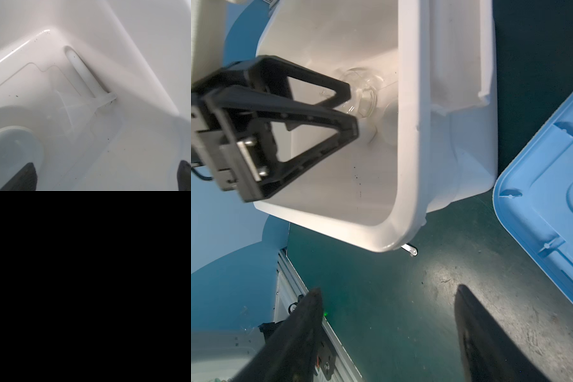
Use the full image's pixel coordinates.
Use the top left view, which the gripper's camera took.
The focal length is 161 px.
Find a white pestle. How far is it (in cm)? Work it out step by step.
Position in the image: (87, 76)
Edges: (66, 51), (101, 95)
Span in the image = sqrt((101 - 66)^2 + (95 - 51)^2) = 56 px
Physical span: about 7.7 cm
Distance = focal length * physical span / span in the image = 161 * 7.7 / 56 = 22.1 cm
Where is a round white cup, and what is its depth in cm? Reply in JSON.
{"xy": [10, 149], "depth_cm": 19.4}
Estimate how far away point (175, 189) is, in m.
0.157
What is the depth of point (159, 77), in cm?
14.1
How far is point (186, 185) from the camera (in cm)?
8.2
